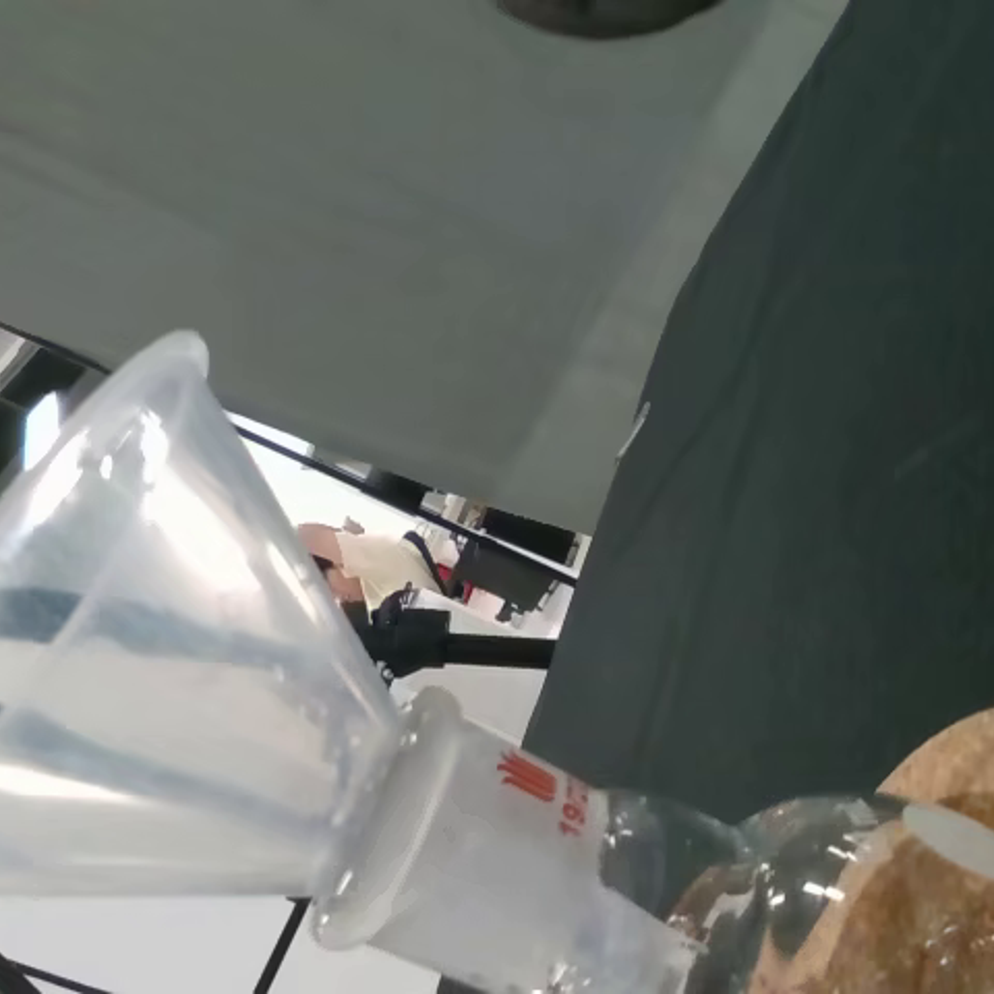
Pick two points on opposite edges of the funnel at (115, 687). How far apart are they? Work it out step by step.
Actual size ≈ 4.7 cm
Edge pixels: (114, 376), (117, 893)
Apparent size = sqrt((117 - 114)^2 + (893 - 376)^2) = 517 px
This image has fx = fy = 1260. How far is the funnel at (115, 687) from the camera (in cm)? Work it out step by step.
Distance = focal length * actual size / apparent size = 1260 * 4.7 / 517 = 11.5 cm
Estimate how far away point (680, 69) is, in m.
1.583
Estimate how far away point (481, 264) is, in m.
1.853
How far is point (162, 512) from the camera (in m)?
0.109
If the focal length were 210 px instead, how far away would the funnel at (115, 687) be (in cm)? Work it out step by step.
Distance = focal length * actual size / apparent size = 210 * 4.7 / 517 = 1.9 cm
